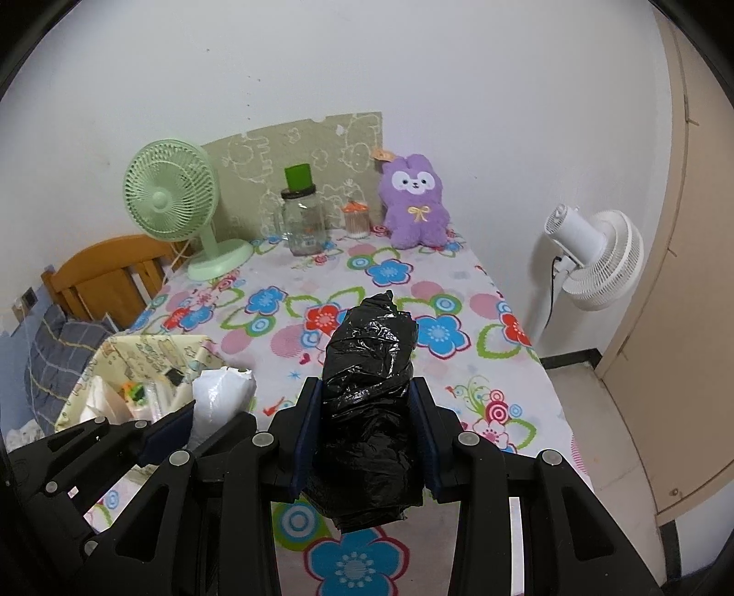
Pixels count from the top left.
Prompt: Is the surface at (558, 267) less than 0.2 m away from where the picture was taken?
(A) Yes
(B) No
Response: B

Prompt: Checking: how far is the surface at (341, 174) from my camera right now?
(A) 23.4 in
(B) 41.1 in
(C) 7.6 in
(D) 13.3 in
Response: A

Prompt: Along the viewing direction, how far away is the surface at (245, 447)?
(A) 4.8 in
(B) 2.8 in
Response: B

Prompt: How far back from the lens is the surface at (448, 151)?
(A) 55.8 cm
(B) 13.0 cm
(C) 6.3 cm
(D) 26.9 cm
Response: A

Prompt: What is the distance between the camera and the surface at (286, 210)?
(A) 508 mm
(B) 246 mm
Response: A

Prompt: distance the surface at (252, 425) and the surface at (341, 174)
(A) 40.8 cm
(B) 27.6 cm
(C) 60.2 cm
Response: C

